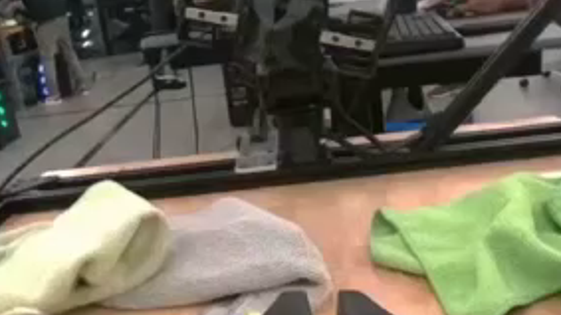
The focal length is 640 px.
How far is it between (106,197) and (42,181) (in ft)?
1.068

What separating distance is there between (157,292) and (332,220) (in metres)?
0.206

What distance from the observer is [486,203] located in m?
0.558

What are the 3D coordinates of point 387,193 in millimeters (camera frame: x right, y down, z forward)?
(115, 40, 695)

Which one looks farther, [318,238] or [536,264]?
[318,238]

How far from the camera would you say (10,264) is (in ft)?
1.589

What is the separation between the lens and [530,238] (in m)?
0.450

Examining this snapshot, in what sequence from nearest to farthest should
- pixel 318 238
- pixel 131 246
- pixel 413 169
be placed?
1. pixel 131 246
2. pixel 318 238
3. pixel 413 169

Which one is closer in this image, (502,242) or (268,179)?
(502,242)

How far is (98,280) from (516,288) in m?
0.304

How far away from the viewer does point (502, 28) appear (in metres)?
1.282

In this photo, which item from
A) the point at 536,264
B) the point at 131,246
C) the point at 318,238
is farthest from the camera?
the point at 318,238

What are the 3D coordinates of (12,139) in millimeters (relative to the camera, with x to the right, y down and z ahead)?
(-2171, -139, 5169)

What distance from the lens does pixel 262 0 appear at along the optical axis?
1.842 feet

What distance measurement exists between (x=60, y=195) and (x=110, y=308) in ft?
0.978

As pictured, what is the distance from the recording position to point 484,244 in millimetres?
468

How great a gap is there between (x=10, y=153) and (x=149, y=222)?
4.689 meters

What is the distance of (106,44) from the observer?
5.225 m

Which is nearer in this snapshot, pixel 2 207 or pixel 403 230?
pixel 403 230

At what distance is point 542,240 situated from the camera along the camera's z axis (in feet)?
1.501

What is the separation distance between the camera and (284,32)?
1.790 ft

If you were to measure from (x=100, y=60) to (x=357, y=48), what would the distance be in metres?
4.983

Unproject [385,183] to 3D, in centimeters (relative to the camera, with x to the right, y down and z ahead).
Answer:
(11.7, 3.0, 72.4)
